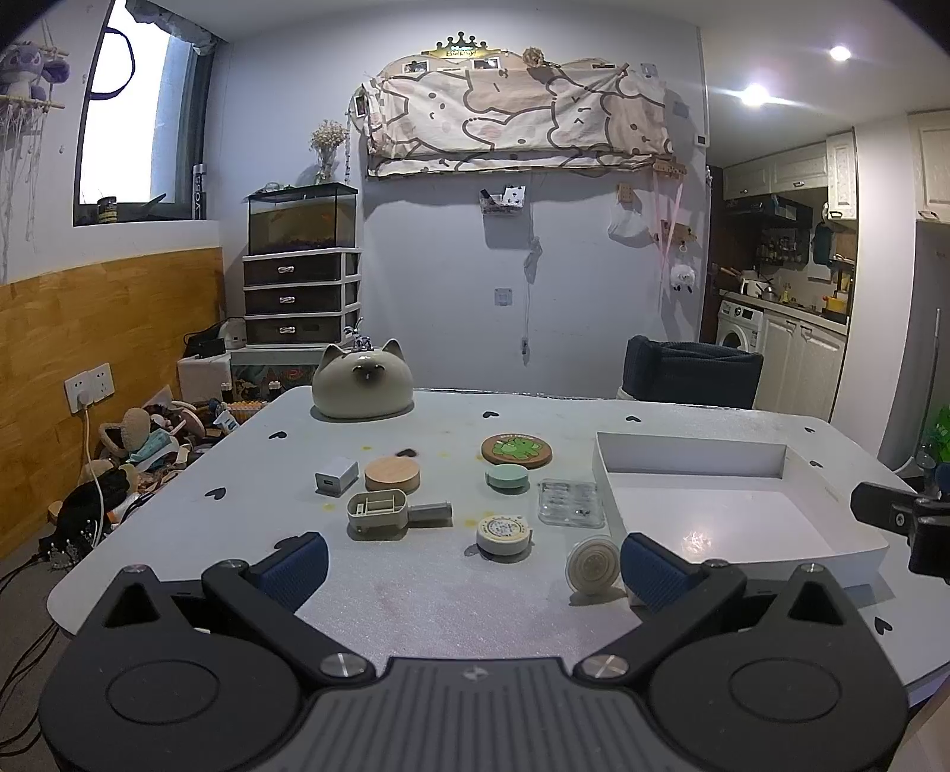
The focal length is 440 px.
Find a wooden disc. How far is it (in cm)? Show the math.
Pixel: (392, 474)
Opposite edges: (364, 471), (419, 474)
Size in pixels = √((419 − 364)² + (474 − 471)²) = 55 px
True size ≈ 6.8 cm
Distance from the camera = focal length × true size / size in pixels = 440 × 6.8 / 55 = 54.4 cm
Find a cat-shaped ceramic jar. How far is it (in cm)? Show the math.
Pixel: (363, 386)
Opposite edges: (312, 386), (413, 376)
Size in pixels = √((413 − 312)² + (386 − 376)²) = 101 px
True size ≈ 17.4 cm
Distance from the camera = focal length × true size / size in pixels = 440 × 17.4 / 101 = 75.8 cm
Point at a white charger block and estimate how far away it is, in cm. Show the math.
Pixel: (336, 477)
Opposite edges: (319, 493), (353, 461)
Size in pixels = √((353 − 319)² + (493 − 461)²) = 47 px
True size ≈ 5.7 cm
Distance from the camera = focal length × true size / size in pixels = 440 × 5.7 / 47 = 53.4 cm
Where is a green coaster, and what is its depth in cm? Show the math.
Pixel: (515, 449)
Opposite edges: (481, 445), (552, 455)
Size in pixels = √((552 − 481)² + (455 − 445)²) = 72 px
True size ≈ 10.1 cm
Distance from the camera = focal length × true size / size in pixels = 440 × 10.1 / 72 = 61.7 cm
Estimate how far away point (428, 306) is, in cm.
139.6
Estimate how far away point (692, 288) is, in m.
1.244
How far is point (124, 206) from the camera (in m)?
0.893
